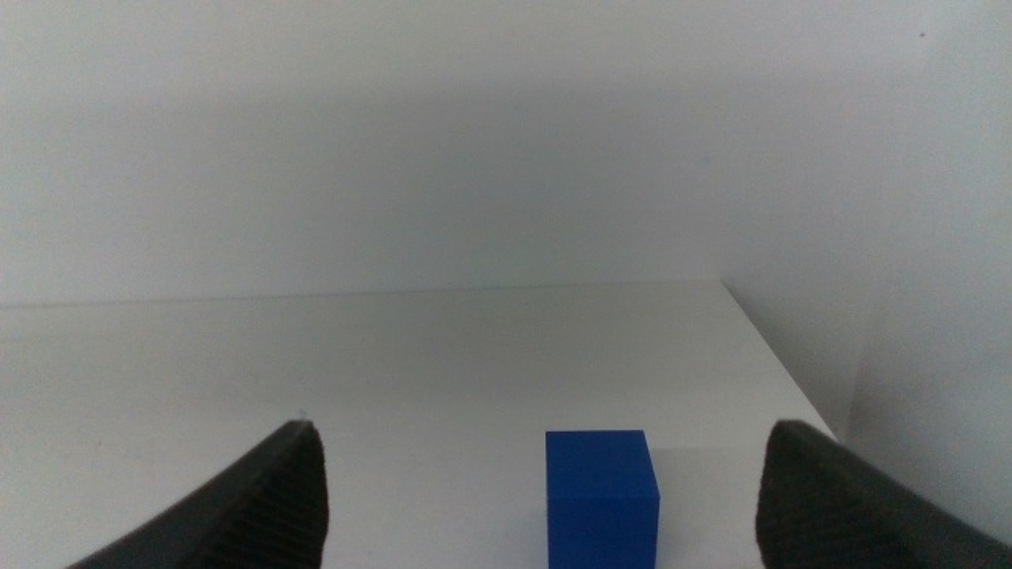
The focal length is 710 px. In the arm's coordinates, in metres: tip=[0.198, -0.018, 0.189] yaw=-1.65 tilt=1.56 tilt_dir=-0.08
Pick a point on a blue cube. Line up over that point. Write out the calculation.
Blue cube: pixel (601, 497)
Where the gripper would land: below the picture
Gap right in the picture ≈ 0.031 m
Gap up in the picture ≈ 0.163 m
Picture right, in the arm's axes = (cos(yaw), sin(yaw)) = (cos(-1.65), sin(-1.65)) = (-0.079, -0.997)
Picture up, in the arm's axes = (-sin(yaw), cos(yaw)) = (0.997, -0.079)
Move = gap right · picture right + gap up · picture up = 0.031 · (-0.079, -0.997) + 0.163 · (0.997, -0.079) = (0.160, -0.044) m
Target = tip + move = (0.198, -0.018) + (0.160, -0.044) = (0.358, -0.062) m
Distance to move = √(0.160² + (-0.044)²) = 0.166 m
Lined up before the move (within 0.02 m)? 0.166 ≥ 0.02, so no
